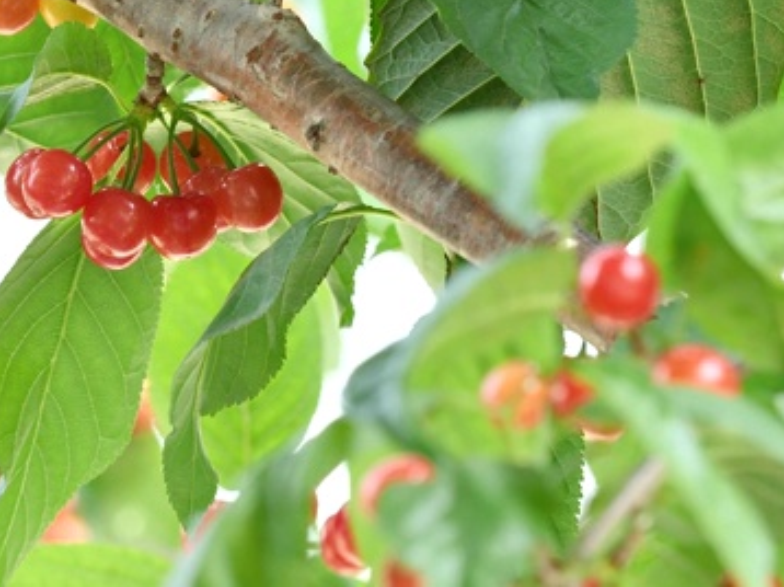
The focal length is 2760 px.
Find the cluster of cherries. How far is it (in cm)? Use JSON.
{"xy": [128, 185], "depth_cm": 82.9}
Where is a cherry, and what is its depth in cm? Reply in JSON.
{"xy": [618, 288], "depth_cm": 56.3}
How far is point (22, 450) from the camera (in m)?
0.812
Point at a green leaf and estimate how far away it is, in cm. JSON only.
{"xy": [246, 347], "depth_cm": 78.1}
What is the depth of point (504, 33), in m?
0.703
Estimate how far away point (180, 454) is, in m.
0.775
